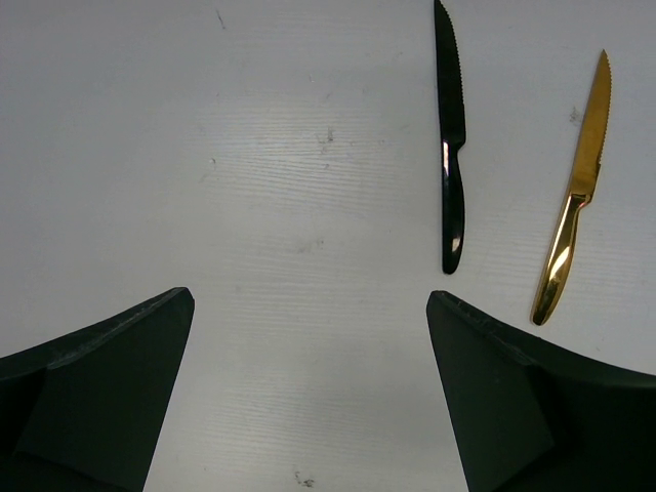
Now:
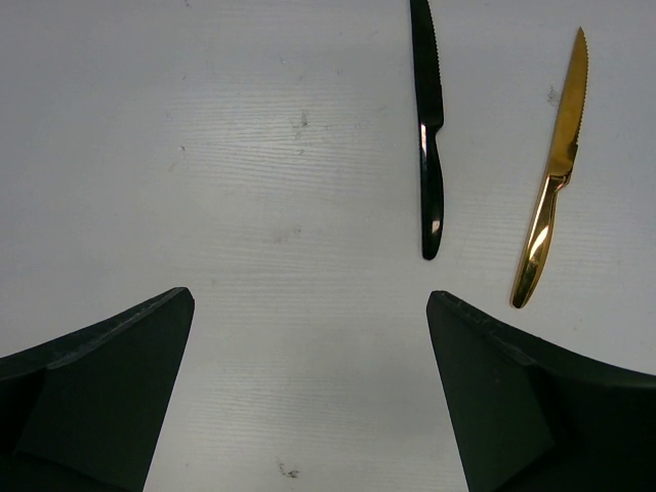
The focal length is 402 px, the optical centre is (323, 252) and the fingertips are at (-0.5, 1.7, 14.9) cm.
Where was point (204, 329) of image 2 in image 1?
[226, 335]
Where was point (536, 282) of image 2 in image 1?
[557, 300]
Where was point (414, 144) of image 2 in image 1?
[437, 161]
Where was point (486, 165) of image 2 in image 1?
[507, 183]
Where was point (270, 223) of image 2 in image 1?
[294, 234]
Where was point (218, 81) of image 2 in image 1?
[249, 98]
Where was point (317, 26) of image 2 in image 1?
[344, 47]
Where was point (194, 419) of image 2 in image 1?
[213, 423]
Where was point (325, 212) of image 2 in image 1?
[348, 225]
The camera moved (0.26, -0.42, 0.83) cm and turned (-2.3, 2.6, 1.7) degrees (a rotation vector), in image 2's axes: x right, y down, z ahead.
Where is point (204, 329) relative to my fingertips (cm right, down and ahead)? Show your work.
In image 1: (226, 335)
Lens distortion: small
Without the rotation = (226, 335) rotated by (2.3, -2.6, -1.7) degrees = (210, 322)
Parallax in y = 322 − 329 = -7 px, too small to triangulate
Depth ≈ 31.2 cm
Right of the camera = (x − centre x) × depth / focal length = (204 − 323) × 31.2 / 402 = -9.2 cm
Down from the camera = (y − centre y) × depth / focal length = (329 − 252) × 31.2 / 402 = 6.0 cm
From the fingertips = (right, down, depth) − fingertips = (-9.2, 6.0, 31.2) − (-0.5, 1.7, 14.9) = (-8.7, 4.3, 16.3) cm
Would closing now pinch that exact spot? no
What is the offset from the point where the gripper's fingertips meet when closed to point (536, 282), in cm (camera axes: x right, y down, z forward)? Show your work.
In image 1: (557, 300)
Lens distortion: small
Without the rotation = (557, 300) rotated by (2.3, -2.6, -1.7) degrees = (533, 276)
Parallax in y = 276 − 282 = -6 px, too small to triangulate
Depth ≈ 30.6 cm
Right of the camera ≈ 16.4 cm
Down from the camera ≈ 2.3 cm
From the fingertips = (right, down, depth) − fingertips = (16.4, 2.3, 30.6) − (-0.5, 1.7, 14.9) = (16.9, 0.6, 15.7) cm
Would closing now pinch that exact spot? no
